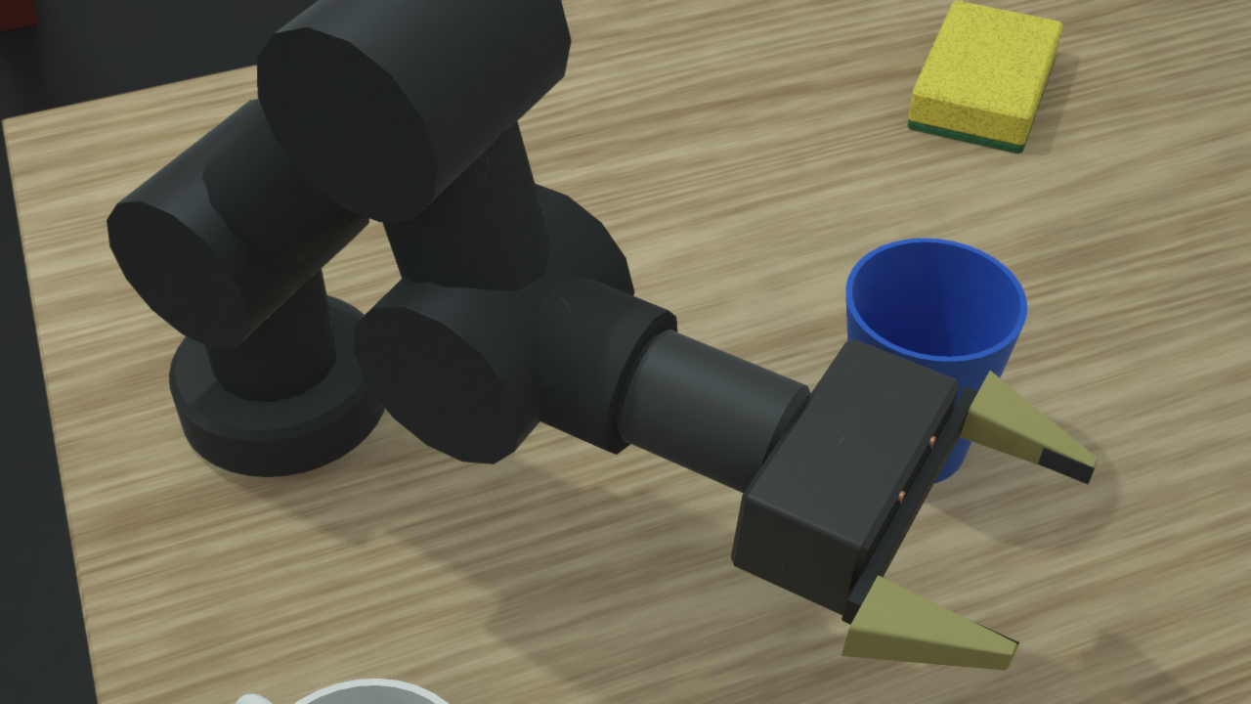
distance the spot at pixel (1202, 577) to the sponge at (985, 76) = 370 mm.
lens-to-sponge at (985, 76) distance = 959 mm.
nearest to cam (the spot at pixel (1070, 448)|the spot at pixel (900, 22)) = The spot at pixel (1070, 448).
more distant: the spot at pixel (961, 501) or the spot at pixel (773, 41) = The spot at pixel (773, 41).
